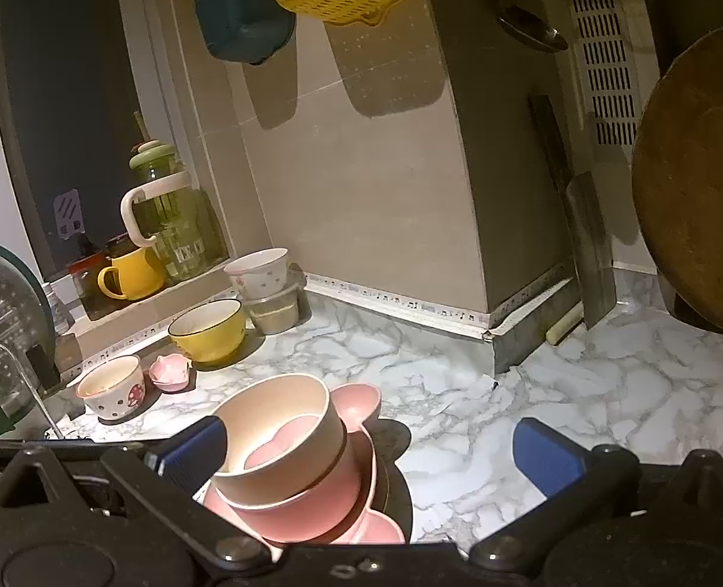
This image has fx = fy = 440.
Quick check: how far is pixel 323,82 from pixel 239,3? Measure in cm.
About 15.7 cm

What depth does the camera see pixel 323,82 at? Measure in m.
About 0.517 m

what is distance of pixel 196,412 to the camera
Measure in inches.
About 21.8 in

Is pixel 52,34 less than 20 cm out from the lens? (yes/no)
No

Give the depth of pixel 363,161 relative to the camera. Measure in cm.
About 52.3 cm

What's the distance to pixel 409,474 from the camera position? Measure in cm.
About 37.5 cm

